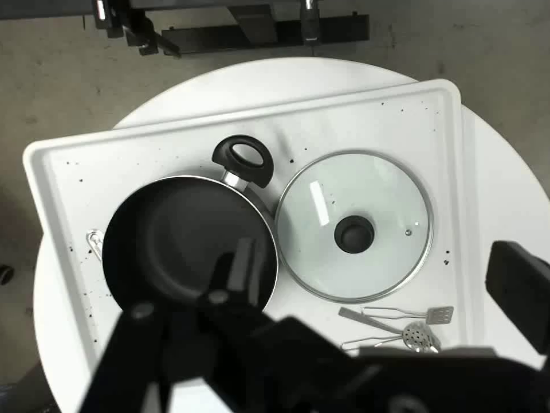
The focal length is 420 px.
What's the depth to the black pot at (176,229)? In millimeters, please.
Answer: Approximately 691 mm.
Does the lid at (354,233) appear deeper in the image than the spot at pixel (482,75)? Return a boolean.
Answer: false
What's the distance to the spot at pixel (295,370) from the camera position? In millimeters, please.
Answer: That's 84 mm.
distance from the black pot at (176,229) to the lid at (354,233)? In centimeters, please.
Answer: Around 28.7 cm, point to point.
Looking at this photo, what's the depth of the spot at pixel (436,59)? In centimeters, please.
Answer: That's 126.6 cm.
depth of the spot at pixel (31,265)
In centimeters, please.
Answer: About 158.1 cm from the camera.
